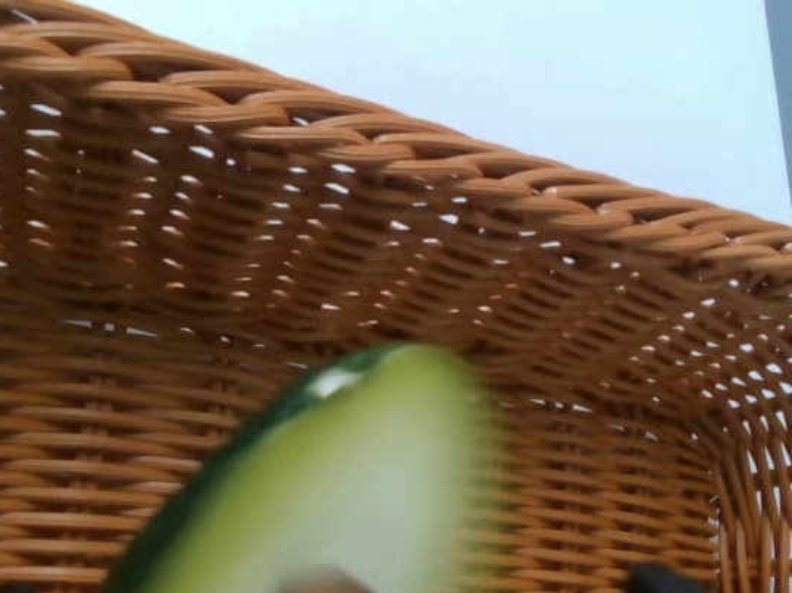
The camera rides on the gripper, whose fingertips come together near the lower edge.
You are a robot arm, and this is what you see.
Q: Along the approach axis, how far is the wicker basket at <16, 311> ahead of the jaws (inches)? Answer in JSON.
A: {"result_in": 3.2}
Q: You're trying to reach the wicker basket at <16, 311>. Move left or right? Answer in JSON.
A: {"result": "left"}
